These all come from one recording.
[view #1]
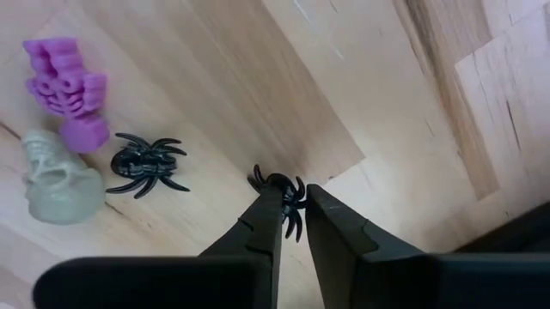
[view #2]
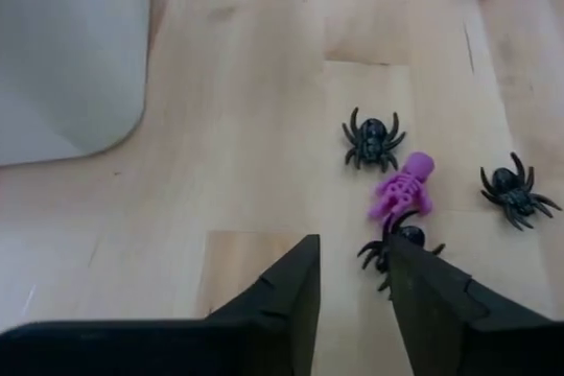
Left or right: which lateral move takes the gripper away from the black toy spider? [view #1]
Right
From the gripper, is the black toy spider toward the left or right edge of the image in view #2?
Right
